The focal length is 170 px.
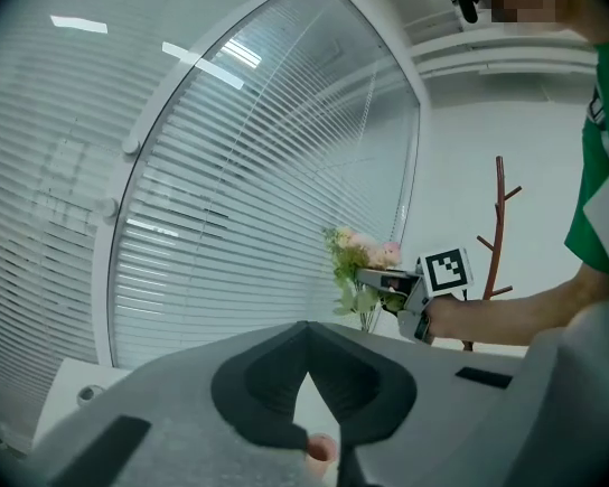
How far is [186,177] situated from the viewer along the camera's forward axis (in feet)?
0.900

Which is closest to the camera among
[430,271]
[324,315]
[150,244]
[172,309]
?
[430,271]

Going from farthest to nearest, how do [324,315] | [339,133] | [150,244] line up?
[324,315] → [339,133] → [150,244]

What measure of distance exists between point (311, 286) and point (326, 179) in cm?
33.6

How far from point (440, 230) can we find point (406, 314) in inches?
37.76

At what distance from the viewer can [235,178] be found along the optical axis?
1.103 feet

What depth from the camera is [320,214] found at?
50.3cm

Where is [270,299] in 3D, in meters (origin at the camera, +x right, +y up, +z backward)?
(-0.092, -0.151, -0.439)

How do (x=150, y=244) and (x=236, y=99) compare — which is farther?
(x=236, y=99)

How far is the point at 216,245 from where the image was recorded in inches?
13.17

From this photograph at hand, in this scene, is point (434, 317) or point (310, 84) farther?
point (310, 84)

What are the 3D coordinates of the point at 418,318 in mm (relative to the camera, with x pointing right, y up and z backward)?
(177, -118, -222)

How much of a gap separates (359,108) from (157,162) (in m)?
0.694

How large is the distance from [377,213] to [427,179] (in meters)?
0.654

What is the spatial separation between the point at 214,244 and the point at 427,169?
4.338ft

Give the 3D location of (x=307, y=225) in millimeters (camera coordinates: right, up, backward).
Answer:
(8, 51, -478)

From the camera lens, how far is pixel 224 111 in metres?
0.286

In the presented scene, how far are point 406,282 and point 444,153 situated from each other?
1338mm

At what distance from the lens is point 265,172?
37.6cm

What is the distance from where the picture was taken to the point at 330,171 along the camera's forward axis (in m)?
0.501

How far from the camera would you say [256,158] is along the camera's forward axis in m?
0.356

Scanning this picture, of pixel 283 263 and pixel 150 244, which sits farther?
pixel 283 263

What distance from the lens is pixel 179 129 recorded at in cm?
24.3
